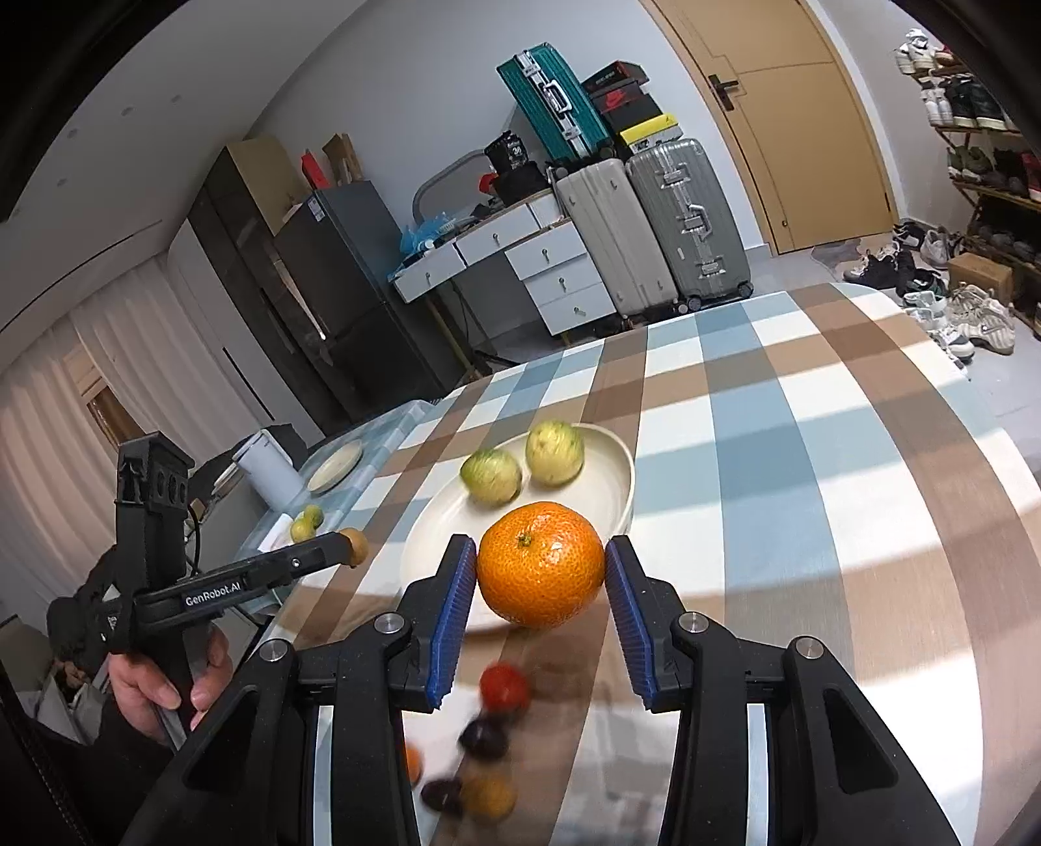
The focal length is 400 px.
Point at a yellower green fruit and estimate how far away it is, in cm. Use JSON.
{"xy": [554, 450], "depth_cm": 29.8}
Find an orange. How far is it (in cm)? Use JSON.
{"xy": [540, 559], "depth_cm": 11.0}
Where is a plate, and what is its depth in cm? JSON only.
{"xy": [341, 462], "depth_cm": 95.8}
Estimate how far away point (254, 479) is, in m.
0.974
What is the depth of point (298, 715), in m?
0.055
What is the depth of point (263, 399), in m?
2.765
